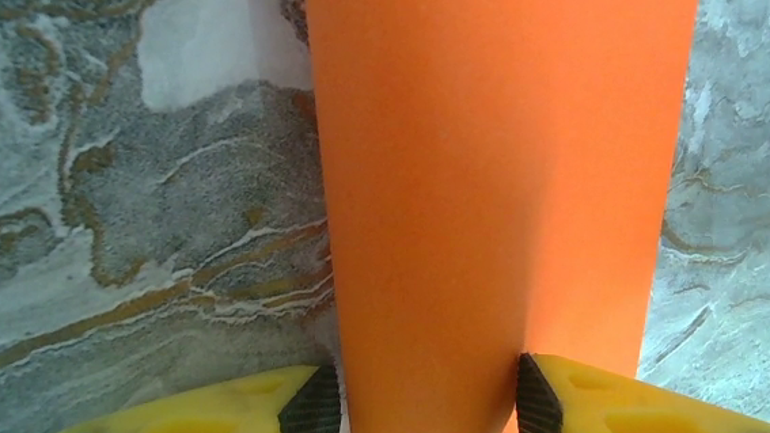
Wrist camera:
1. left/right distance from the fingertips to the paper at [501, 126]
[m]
Right 0.011m
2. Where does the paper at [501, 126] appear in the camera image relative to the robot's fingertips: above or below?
Above
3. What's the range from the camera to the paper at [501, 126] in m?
0.074m
